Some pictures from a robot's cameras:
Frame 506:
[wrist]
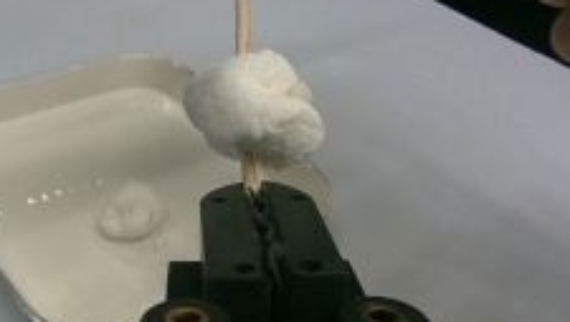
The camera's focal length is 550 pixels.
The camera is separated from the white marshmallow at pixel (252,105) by 13 cm.
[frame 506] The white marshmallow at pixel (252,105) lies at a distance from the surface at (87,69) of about 19 cm.
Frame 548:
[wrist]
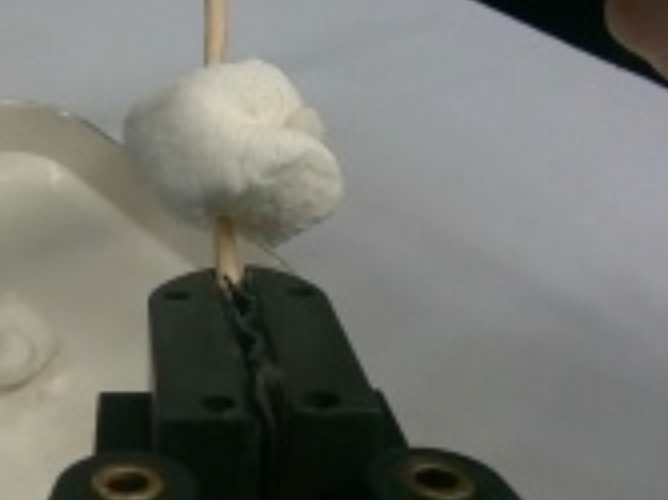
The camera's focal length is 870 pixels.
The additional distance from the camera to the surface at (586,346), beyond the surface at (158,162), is 19 cm.
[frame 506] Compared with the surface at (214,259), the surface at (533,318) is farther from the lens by 18 cm.
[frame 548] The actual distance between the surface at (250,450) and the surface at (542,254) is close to 29 cm.
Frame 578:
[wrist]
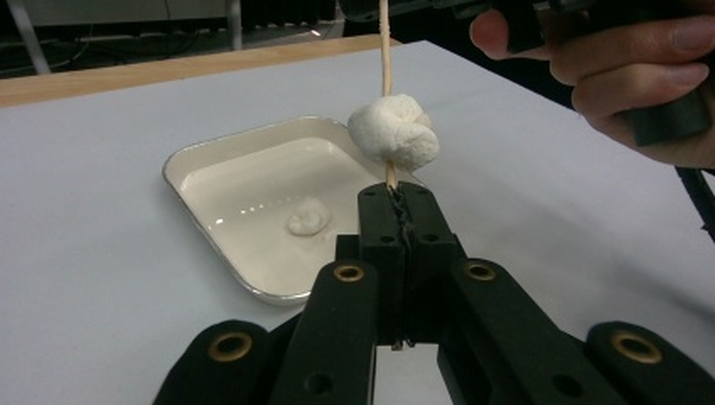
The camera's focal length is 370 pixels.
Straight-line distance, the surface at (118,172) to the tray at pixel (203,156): 6 cm.
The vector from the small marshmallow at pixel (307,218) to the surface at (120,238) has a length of 11 cm.
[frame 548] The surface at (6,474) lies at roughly 20 cm from the camera.
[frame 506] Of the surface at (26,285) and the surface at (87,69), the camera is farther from the surface at (87,69).
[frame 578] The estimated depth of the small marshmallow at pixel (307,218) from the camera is 25 cm.
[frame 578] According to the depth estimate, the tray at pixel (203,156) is 27 cm from the camera.
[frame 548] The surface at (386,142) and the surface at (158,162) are 28 cm apart.
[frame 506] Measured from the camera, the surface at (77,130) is 27 cm away.
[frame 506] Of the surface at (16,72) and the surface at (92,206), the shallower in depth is the surface at (92,206).
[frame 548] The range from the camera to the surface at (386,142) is 39 cm.
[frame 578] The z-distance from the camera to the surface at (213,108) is 34 cm.
